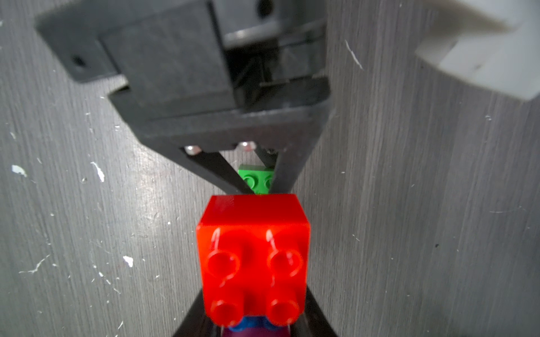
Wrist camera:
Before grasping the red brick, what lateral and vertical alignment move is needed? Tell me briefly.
You'd go 3 millimetres left and 40 millimetres up.

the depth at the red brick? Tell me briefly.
Its depth is about 57 millimetres.

